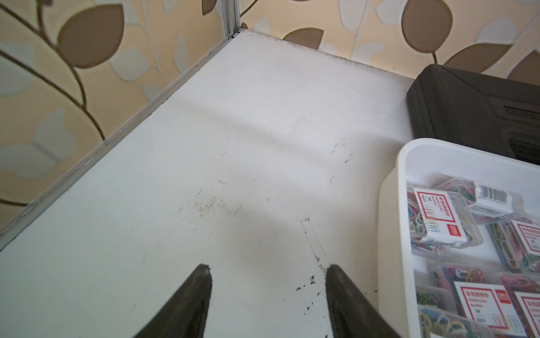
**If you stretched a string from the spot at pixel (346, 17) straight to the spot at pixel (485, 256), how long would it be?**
0.451m.

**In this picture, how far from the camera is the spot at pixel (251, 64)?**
0.401m.

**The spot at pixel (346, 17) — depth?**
0.407m.

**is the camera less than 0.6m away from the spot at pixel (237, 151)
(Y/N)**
Y.

